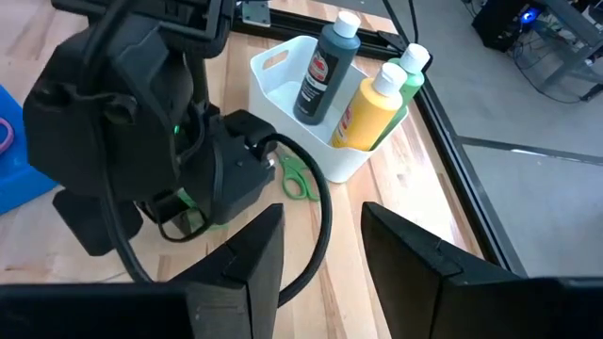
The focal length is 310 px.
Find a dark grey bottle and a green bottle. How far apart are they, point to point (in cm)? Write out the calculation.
Dark grey bottle: at (337, 45), depth ≈ 35.7 cm
Green bottle: at (413, 60), depth ≈ 34.2 cm
Offset across the image ≈ 8.5 cm
Depth offset = 35.7 - 34.2 = 1.5 cm
Straight-line distance = √(offset across the image² + depth offset²) = √(8.5² + 1.5²) = 8.6 cm
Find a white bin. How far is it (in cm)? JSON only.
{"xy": [275, 86], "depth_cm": 47.5}
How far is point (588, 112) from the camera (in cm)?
290.0
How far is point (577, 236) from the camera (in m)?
1.848
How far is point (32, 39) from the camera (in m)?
0.413
